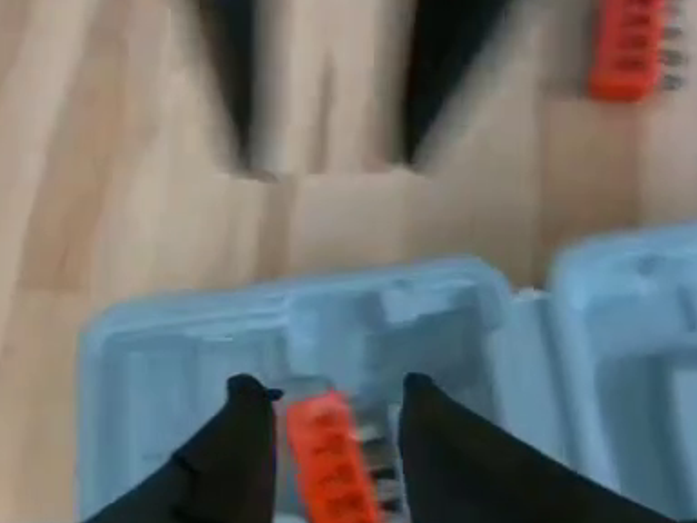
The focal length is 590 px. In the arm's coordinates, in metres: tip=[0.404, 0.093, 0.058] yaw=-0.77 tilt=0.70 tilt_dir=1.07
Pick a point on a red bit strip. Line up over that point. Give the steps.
Red bit strip: at (340, 498)
Where the gripper would land: (368, 435)
Error right in the picture: about -0.007 m
Error up in the picture: about -0.017 m
Picture right, in the arm's axes = (cos(yaw), sin(yaw)) = (cos(-0.77), sin(-0.77)) = (0.718, -0.696)
Picture up, in the arm's axes = (-sin(yaw), cos(yaw)) = (0.696, 0.718)
Move = error right * picture right + error up * picture up = -0.007 * (0.718, -0.696) + (-0.017) * (0.696, 0.718) = (-0.017, -0.007) m
Target = tip + move = (0.404, 0.093) + (-0.017, -0.007) = (0.387, 0.086) m
Distance to move = sqrt((-0.017)^2 + (-0.007)^2) = 0.018 m
Lined up to begin with (within 0.02 m)? 0.018 < 0.02, so yes
